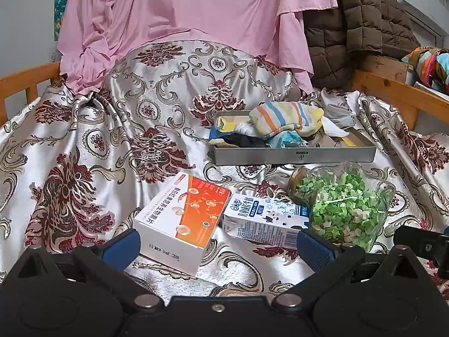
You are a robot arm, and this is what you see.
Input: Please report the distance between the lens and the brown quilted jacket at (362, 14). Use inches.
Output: 23.1 inches
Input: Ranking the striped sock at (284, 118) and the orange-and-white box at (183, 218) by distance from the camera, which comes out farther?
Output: the striped sock
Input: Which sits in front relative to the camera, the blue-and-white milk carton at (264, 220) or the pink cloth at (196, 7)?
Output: the blue-and-white milk carton
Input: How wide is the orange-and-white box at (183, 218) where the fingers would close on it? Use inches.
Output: 2.9 inches
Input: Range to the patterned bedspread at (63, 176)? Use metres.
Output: 0.245 metres
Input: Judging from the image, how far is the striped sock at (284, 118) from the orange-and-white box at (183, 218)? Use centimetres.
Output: 31.9 centimetres
